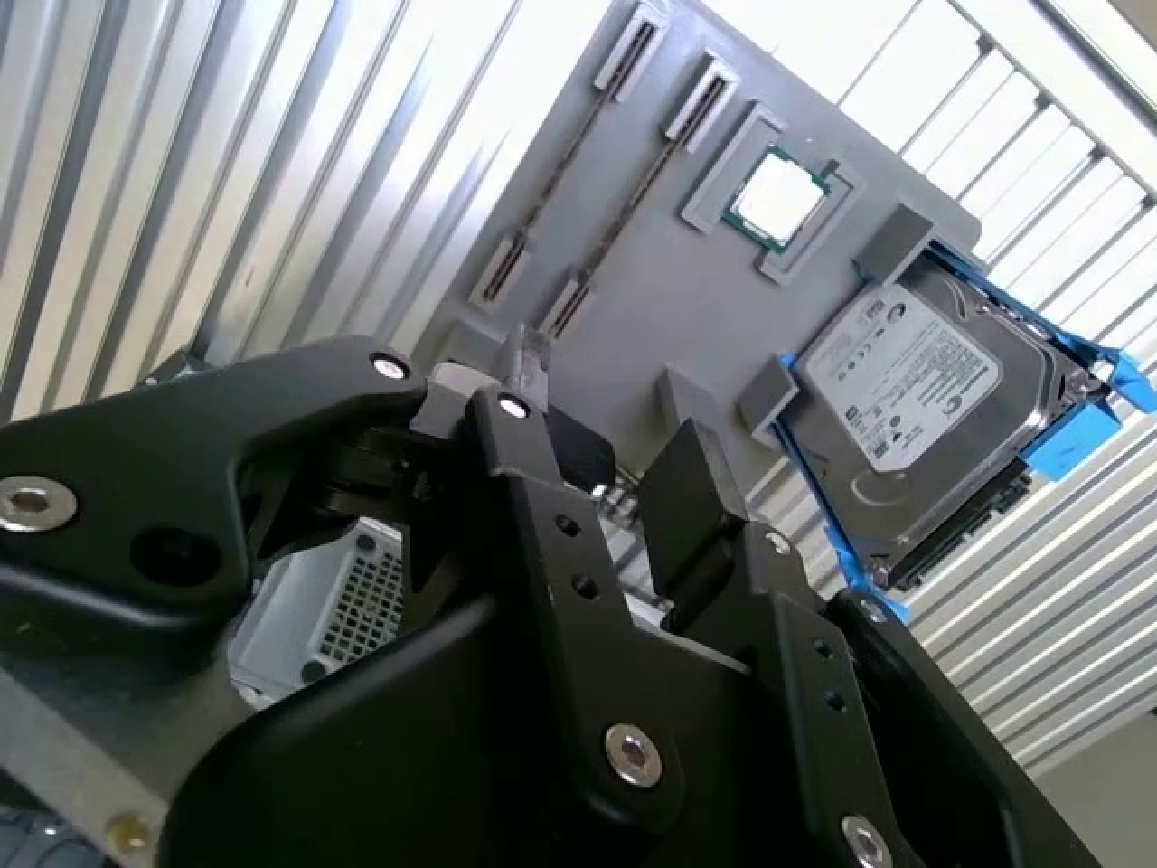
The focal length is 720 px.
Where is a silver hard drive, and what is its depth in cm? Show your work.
Pixel: (930, 384)
Endpoints: (830, 513), (1013, 313)
Apparent span = sqrt((1013 - 830)^2 + (513 - 313)^2) = 271 px
Real span: about 10.2 cm
Distance from the camera = focal length * real span / apparent span = 720 * 10.2 / 271 = 27.1 cm
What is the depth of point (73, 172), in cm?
33.4
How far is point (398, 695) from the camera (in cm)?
6.6
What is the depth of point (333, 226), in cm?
34.6
